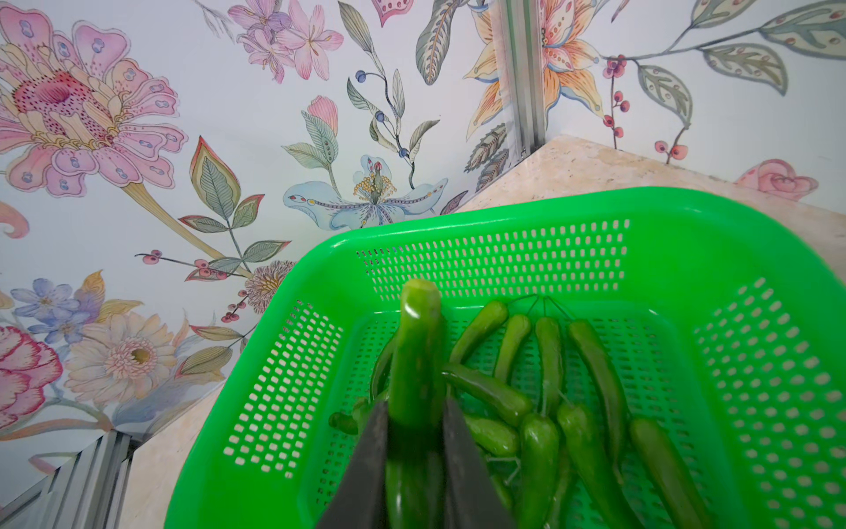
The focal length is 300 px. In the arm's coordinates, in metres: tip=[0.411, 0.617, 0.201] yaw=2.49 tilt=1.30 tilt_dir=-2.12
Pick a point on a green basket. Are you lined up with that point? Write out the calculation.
Green basket: pixel (503, 215)
Spot straight below the gripper: (414, 422)
Gap right in the picture ≈ 0.054 m
Gap up in the picture ≈ 0.165 m
Picture right, in the arm's axes = (cos(yaw), sin(yaw)) = (cos(2.49), sin(2.49)) = (-0.795, 0.606)
Picture up, in the arm's axes = (-sin(yaw), cos(yaw)) = (-0.606, -0.795)
Move = gap right · picture right + gap up · picture up = 0.054 · (-0.795, 0.606) + 0.165 · (-0.606, -0.795) = (-0.143, -0.098) m
Target = tip + move = (0.411, 0.617) + (-0.143, -0.098) = (0.268, 0.519) m
Length of the move = √((-0.143)² + (-0.098)²) = 0.173 m
Lined up (within 0.02 m)? 0.173 ≥ 0.02, so no
